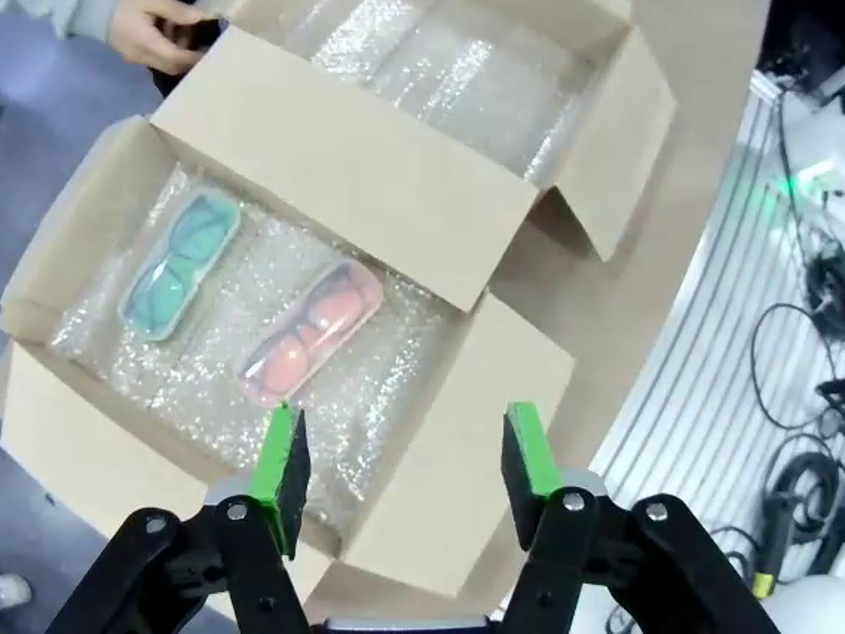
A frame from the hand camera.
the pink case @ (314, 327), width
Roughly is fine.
2in
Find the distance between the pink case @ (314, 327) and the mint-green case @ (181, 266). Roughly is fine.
6in
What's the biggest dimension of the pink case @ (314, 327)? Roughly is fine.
6in
